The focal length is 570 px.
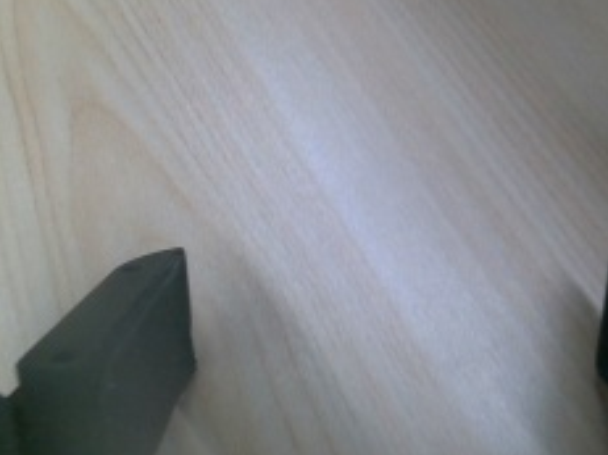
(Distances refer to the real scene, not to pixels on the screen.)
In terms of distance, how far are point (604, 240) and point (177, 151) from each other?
90 mm

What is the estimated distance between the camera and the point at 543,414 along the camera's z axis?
9.7 centimetres

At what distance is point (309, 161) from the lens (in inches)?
4.80

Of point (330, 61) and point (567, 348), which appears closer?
point (567, 348)

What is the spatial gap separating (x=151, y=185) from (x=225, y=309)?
3.2 cm

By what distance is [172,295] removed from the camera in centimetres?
8.4

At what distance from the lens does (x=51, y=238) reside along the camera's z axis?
0.119 metres

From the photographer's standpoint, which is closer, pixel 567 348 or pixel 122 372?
pixel 122 372

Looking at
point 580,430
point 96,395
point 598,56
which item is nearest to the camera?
point 96,395

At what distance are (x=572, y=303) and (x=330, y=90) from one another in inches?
2.68

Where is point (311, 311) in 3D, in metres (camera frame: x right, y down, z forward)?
(0.002, 0.016, 0.109)

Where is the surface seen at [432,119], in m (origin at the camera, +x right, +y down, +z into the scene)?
(0.028, -0.023, 0.124)

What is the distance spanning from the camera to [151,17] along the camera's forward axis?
141 millimetres

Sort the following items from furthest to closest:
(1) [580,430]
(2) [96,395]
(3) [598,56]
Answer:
(3) [598,56] > (1) [580,430] > (2) [96,395]

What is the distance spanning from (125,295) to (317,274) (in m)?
0.044

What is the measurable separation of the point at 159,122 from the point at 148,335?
2.62 inches

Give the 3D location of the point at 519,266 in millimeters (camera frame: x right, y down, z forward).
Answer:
(42, 8, 109)

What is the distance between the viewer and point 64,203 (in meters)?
0.122

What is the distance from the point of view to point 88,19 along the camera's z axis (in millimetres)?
142

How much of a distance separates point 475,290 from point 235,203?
0.051m

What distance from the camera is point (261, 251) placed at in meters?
0.114

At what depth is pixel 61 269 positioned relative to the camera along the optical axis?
11.6 centimetres

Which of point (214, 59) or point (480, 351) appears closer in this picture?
point (480, 351)
